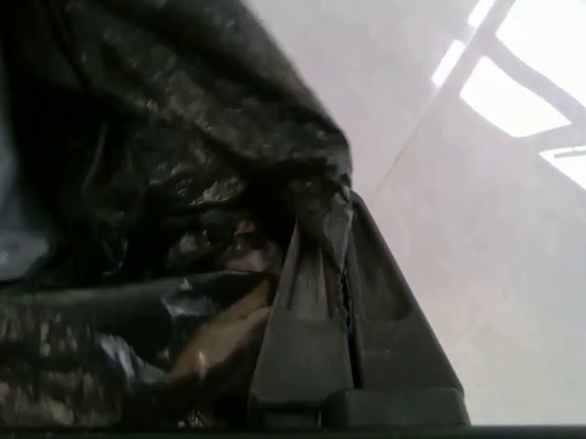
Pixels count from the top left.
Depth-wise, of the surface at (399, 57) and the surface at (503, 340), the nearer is the surface at (399, 57).
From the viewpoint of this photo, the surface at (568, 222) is eighteen inches away.
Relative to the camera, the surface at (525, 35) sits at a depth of sixteen inches.
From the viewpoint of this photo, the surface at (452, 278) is seventeen inches away.
